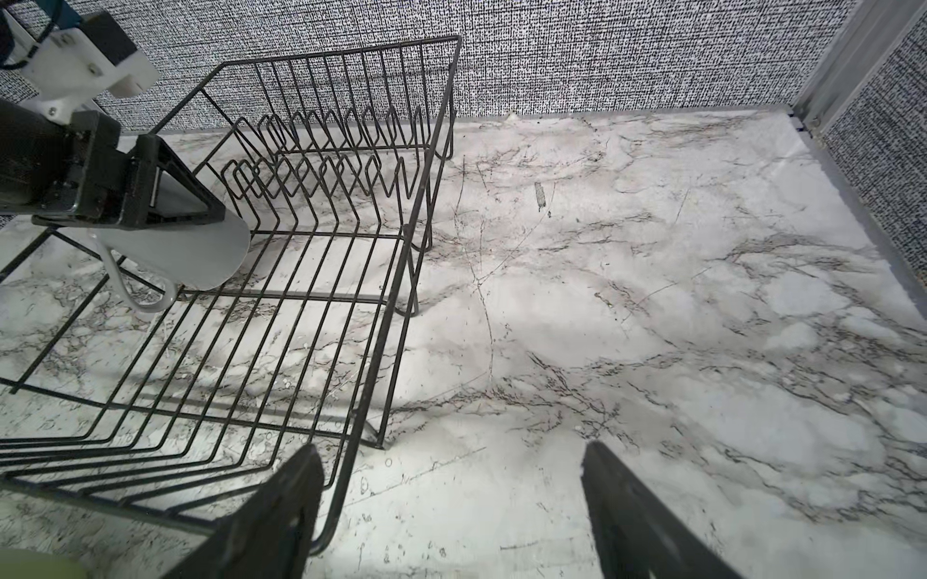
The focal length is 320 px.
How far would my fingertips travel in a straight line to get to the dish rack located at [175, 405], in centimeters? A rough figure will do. 34
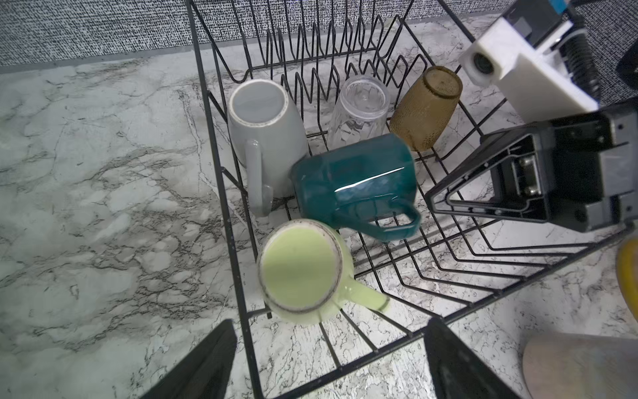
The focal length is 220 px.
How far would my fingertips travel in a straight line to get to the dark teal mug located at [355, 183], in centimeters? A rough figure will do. 11
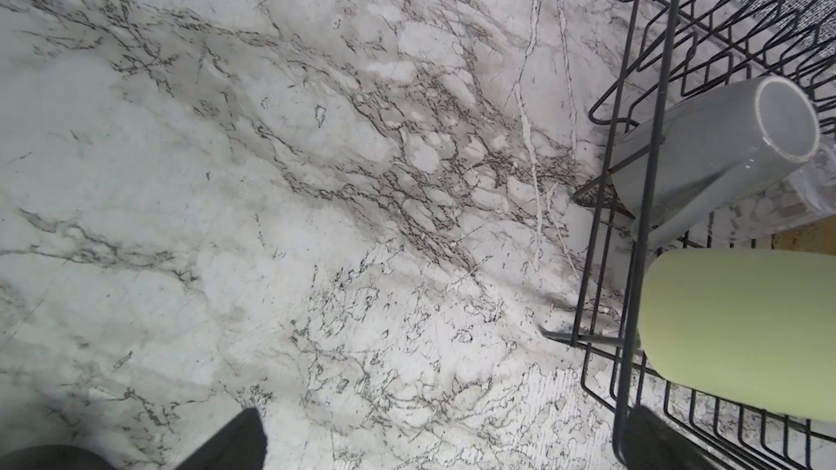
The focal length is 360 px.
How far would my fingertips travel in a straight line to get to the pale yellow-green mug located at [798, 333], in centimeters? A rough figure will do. 18
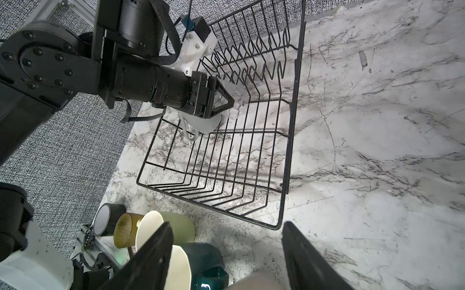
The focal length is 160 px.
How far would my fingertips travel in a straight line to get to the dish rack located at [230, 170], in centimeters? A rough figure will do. 31
